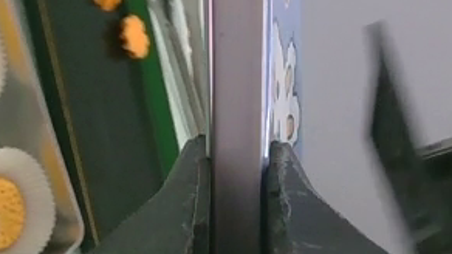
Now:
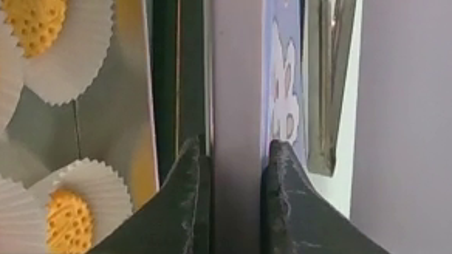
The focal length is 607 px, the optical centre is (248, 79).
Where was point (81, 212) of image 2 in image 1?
[12, 190]
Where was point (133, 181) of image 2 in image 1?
[43, 162]
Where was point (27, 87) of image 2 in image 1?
out of view
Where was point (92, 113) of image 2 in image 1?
[4, 120]
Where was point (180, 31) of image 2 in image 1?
[55, 59]
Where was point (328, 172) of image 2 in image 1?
hidden
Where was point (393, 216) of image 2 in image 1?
hidden
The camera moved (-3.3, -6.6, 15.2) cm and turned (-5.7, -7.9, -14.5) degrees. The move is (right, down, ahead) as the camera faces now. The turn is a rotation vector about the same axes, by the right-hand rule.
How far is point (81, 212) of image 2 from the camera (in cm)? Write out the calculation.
Same point in image 1: (12, 190)
Lens distortion: small
Corrected for the turn = (12, 190) rotated by (5.7, 7.9, 14.5) degrees = (93, 77)
Shift in y = 77 − 212 = -135 px
Pixels from centre = 77 − 79 = -2 px
Depth = (focal length × move down − pixels from centre × move ahead) / shift = (607 × (-6.6) − (-2) × 15.2) / (-135) = (-4006.2 − (-30.4)) / (-135) = -3975.8 / (-135) = 29.5 cm
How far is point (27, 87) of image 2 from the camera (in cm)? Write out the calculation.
Same point in image 1: out of view, so can't triangulate
Depth ≈ 24.5 cm
